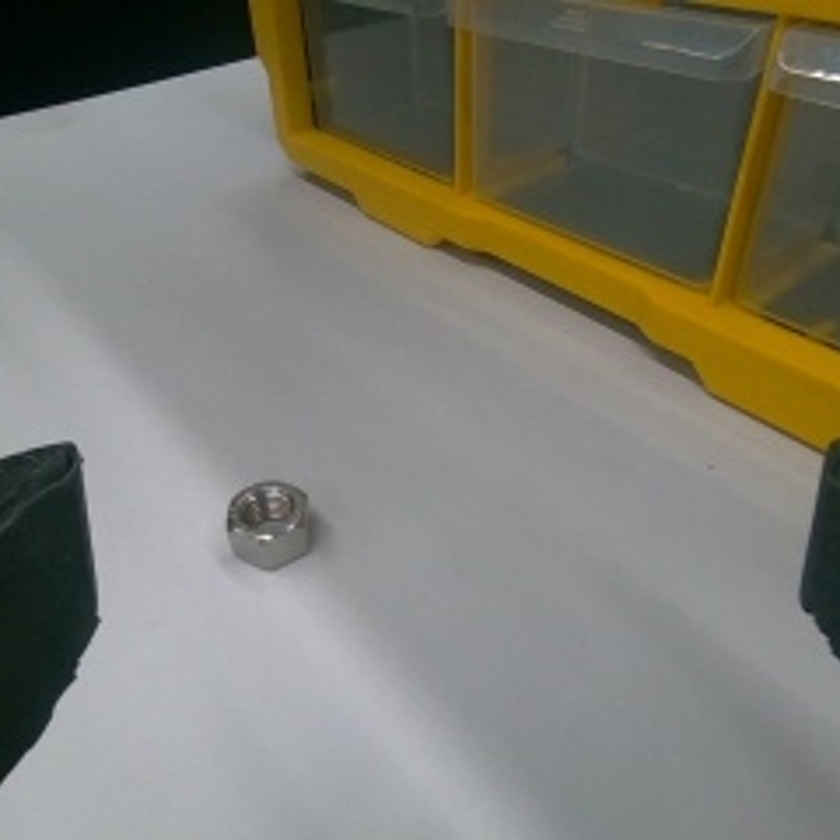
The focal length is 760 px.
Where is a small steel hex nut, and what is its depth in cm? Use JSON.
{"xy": [264, 512], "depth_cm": 20.8}
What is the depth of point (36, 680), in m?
0.080
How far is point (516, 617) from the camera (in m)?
0.185
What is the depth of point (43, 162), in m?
0.461
